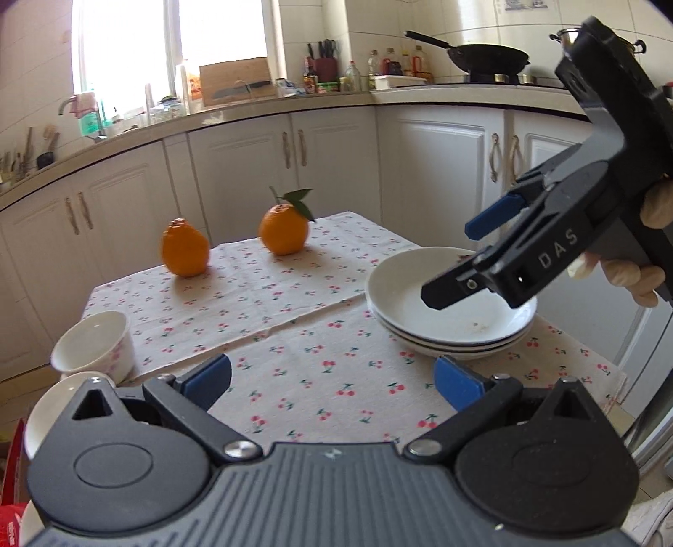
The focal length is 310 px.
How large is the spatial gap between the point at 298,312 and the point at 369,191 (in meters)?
1.065

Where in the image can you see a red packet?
(13, 476)

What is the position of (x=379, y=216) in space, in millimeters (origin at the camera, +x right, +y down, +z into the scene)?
(211, -304, 1408)

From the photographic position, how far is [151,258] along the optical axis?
1.016 meters

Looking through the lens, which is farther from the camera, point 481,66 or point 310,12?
point 310,12

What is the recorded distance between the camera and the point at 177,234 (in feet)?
1.419

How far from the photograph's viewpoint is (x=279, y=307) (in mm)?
383

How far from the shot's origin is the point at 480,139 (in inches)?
30.47

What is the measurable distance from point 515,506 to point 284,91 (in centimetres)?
165.4

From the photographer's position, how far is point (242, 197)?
1094 mm

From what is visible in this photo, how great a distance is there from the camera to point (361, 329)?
334mm

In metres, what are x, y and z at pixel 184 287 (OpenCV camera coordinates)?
(-0.231, 0.007, 0.448)

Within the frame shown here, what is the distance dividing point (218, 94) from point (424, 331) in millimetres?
1438

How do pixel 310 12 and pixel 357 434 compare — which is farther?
pixel 310 12

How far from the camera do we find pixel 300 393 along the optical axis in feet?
0.865

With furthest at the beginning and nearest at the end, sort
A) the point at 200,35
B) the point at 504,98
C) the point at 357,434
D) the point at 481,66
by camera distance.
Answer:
the point at 200,35 → the point at 481,66 → the point at 504,98 → the point at 357,434

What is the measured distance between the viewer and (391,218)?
1.350 metres

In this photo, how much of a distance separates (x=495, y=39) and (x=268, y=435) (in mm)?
1582
